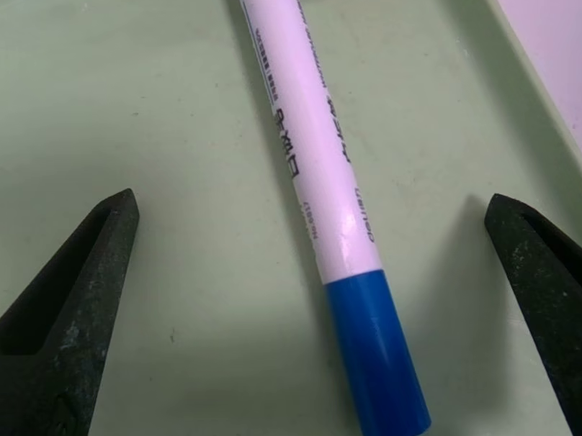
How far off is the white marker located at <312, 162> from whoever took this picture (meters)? 0.107 m
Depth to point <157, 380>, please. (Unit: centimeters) 10.9 cm
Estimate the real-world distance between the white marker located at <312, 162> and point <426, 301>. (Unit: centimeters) 4.5 cm
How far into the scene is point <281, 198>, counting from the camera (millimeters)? 120 mm
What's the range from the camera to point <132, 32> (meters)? 0.126 m
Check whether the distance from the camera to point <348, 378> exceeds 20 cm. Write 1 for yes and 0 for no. 0
